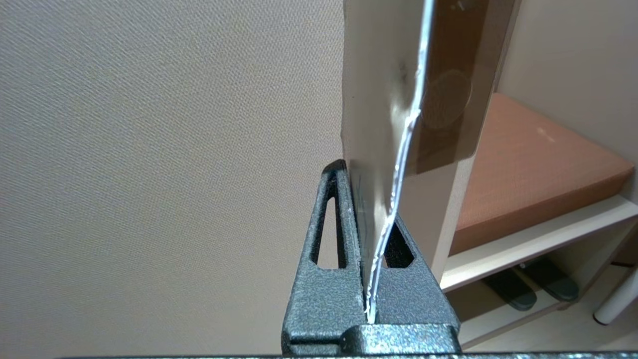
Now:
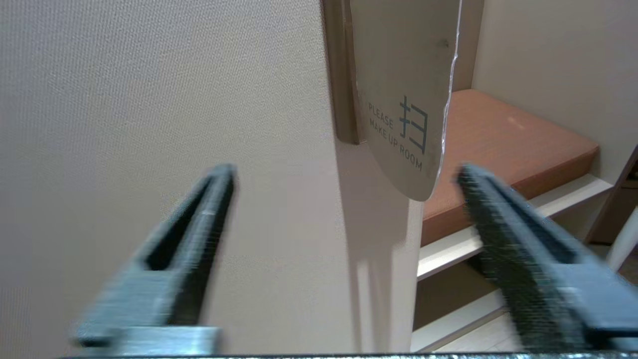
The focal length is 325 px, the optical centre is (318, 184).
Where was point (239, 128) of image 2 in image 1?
[260, 155]
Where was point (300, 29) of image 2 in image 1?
[346, 39]
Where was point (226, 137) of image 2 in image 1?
[243, 164]
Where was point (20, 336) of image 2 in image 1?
out of view
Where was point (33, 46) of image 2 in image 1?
out of view
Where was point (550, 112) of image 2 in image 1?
[583, 126]
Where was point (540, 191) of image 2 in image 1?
[565, 210]
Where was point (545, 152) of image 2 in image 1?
[576, 169]
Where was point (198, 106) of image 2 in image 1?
[212, 129]
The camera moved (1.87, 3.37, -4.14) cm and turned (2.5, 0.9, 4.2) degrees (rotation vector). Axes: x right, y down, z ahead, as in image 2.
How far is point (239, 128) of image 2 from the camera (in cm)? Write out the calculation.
Match in image 1: (260, 155)
Lens distortion: small
Corrected for the turn = (260, 155) rotated by (-2.5, -0.9, -4.2) degrees = (253, 174)
Shift in y = 174 - 128 = 46 px
Pixels from centre = 174 - 184 = -10 px
Depth = (focal length * move down - pixels from centre * move ahead) / shift = (325 * 3.37 - (-10) * (-4.14)) / 46 = (1095.25 - 41.4) / 46 = 1053.85 / 46 = 22.9 cm
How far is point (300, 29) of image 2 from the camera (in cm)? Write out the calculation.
Match in image 1: (346, 39)
Lens distortion: small
Corrected for the turn = (346, 39) rotated by (-2.5, -0.9, -4.2) degrees = (330, 54)
Shift in x = 330 - 300 = 30 px
Pixels from centre = 330 - 318 = 12 px
Depth = (focal length * move right - pixels from centre * move ahead) / shift = (325 * 1.87 - 12 * (-4.14)) / 30 = (607.75 - (-49.68)) / 30 = 657.43 / 30 = 21.9 cm
